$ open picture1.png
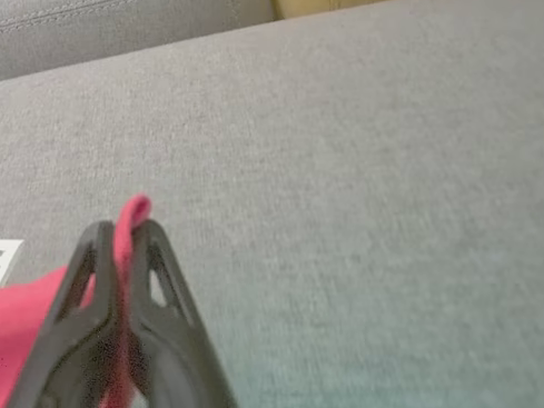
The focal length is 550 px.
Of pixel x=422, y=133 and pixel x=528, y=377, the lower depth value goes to pixel x=528, y=377.
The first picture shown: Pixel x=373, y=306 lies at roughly 0.17 m from the camera.
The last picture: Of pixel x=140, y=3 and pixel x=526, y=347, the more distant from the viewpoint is pixel x=140, y=3.
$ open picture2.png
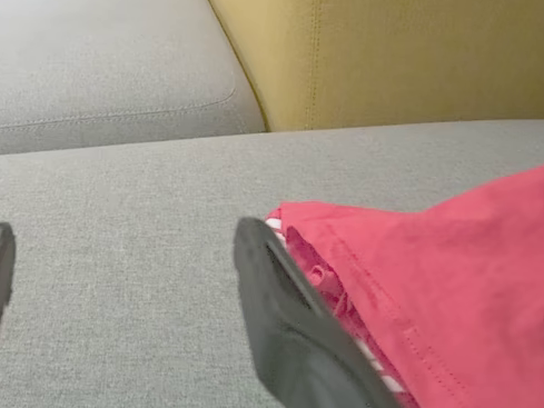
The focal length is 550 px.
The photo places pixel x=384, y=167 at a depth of 0.44 m.
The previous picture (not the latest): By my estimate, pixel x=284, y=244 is 0.19 m from the camera.
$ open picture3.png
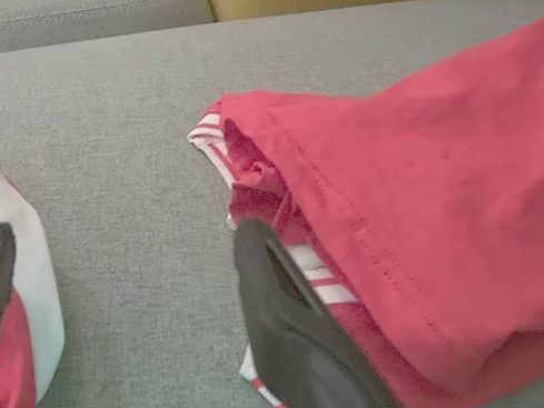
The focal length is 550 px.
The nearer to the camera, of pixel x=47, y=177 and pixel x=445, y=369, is pixel x=445, y=369.
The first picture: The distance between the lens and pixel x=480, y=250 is 0.18 m.
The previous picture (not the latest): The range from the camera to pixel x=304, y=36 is 0.62 m.
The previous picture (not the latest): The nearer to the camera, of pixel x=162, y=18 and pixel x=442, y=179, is pixel x=442, y=179.
